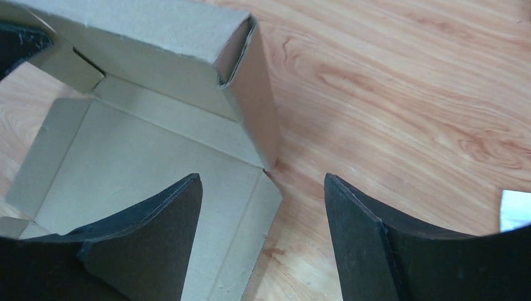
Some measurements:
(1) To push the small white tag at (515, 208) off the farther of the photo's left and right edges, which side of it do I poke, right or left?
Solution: Right
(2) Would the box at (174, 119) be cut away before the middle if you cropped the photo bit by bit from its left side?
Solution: Yes
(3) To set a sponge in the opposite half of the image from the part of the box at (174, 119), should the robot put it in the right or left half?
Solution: Right
